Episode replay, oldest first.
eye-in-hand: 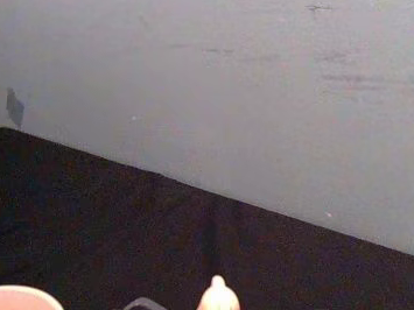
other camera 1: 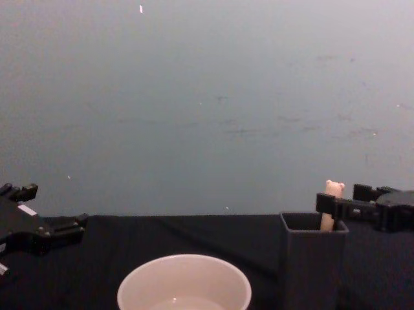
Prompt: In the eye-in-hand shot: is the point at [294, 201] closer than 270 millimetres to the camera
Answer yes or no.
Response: no

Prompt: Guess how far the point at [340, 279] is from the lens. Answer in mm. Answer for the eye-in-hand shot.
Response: 402 millimetres

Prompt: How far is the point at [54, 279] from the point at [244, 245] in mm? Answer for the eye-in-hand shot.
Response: 192 millimetres

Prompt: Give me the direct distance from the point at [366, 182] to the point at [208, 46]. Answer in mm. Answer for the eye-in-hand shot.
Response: 216 millimetres

